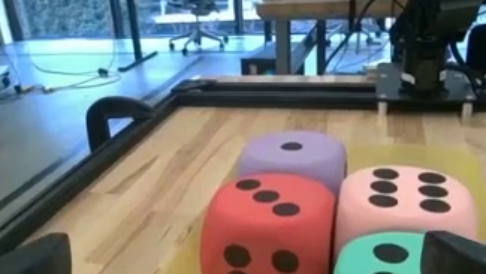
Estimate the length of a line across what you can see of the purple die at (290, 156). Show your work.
Real size ≈ 7.8 cm
Opposite edges: (246, 149), (346, 167)
Size in pixels = sqrt((346 - 246)^2 + (167 - 149)^2) = 102 px
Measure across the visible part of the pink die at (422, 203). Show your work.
Real size ≈ 8.3 cm
Opposite edges: (337, 215), (472, 196)
Size in pixels = sqrt((472 - 337)^2 + (215 - 196)^2) = 136 px
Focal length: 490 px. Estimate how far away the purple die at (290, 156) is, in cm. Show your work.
Distance from the camera = focal length * real size / size in pixels = 490 * 7.8 / 102 = 37.5 cm
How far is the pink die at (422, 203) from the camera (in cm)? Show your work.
Distance from the camera = focal length * real size / size in pixels = 490 * 8.3 / 136 = 29.9 cm
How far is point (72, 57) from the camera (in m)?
5.073
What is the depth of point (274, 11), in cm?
193.0
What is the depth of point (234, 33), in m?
4.693
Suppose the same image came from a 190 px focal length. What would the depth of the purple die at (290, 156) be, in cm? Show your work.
Distance from the camera = focal length * real size / size in pixels = 190 * 7.8 / 102 = 14.5 cm
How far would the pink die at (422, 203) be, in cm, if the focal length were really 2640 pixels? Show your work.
Distance from the camera = focal length * real size / size in pixels = 2640 * 8.3 / 136 = 161.1 cm
